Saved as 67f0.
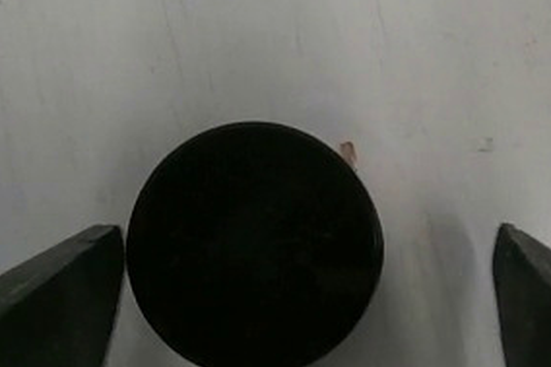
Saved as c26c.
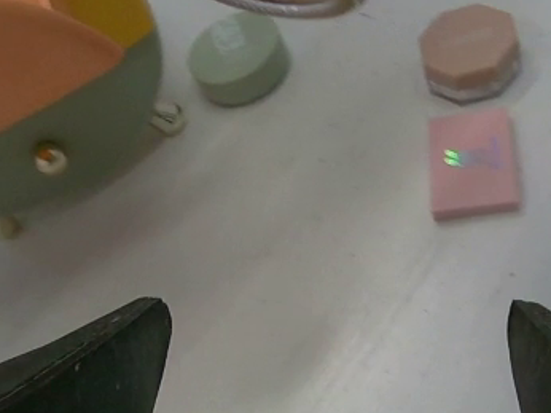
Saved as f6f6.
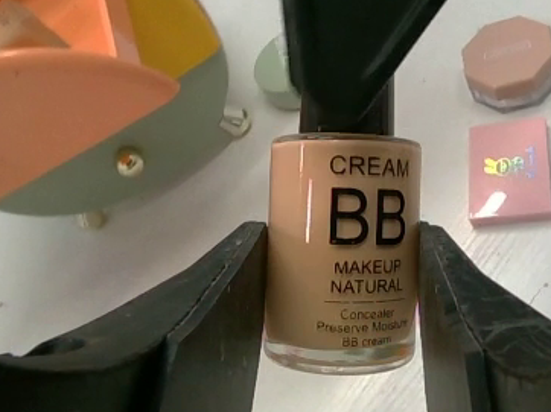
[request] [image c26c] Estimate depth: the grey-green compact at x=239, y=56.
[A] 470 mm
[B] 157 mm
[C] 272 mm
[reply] [A]
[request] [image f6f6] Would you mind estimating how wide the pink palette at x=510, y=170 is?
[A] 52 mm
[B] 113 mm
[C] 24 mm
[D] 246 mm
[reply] [A]
